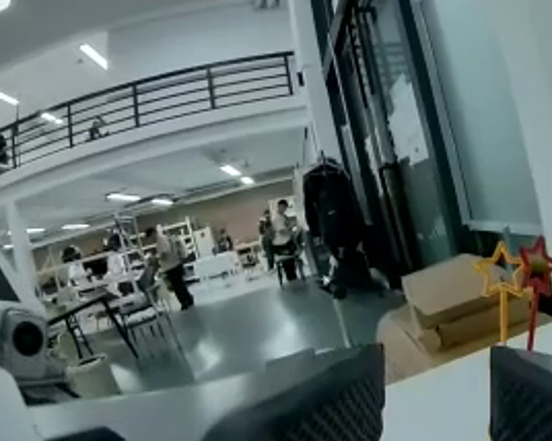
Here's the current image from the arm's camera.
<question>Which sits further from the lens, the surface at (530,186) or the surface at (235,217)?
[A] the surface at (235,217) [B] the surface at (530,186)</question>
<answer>A</answer>
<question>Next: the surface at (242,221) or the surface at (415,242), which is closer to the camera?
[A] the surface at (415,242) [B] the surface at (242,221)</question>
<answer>A</answer>
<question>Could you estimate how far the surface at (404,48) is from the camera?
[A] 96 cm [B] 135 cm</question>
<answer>B</answer>
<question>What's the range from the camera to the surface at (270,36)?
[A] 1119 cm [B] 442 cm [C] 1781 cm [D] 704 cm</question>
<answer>B</answer>
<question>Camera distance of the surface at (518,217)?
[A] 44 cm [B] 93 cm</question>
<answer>B</answer>
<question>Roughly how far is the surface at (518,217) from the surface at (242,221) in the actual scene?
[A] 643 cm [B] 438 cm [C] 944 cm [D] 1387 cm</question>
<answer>B</answer>
